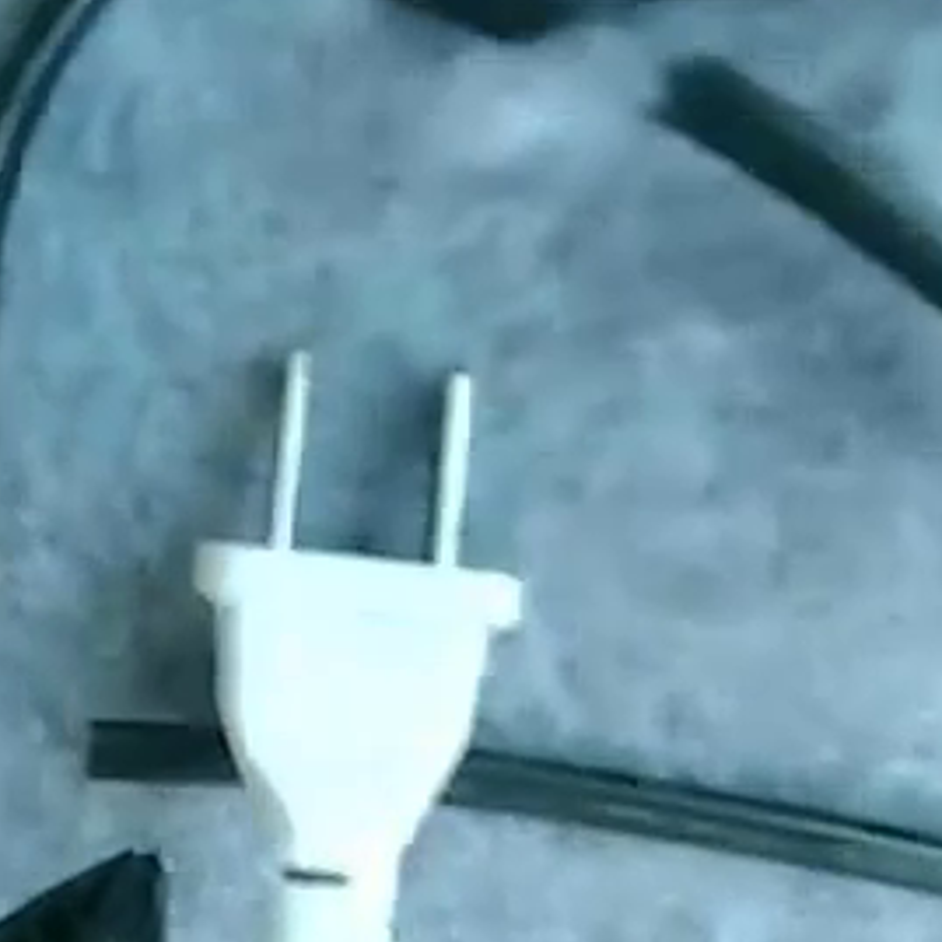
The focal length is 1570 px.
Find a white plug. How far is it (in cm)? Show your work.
Location: (351, 656)
Endpoints: (226, 728), (479, 689)
Apparent span = sqrt((479 - 226)**2 + (728 - 689)**2) = 256 px
Actual span ~ 1.9 cm
Depth = focal length * actual span / apparent span = 1570 * 1.9 / 256 = 11.7 cm
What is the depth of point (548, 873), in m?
0.140
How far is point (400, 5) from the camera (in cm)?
11.7
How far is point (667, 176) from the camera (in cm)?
12.3
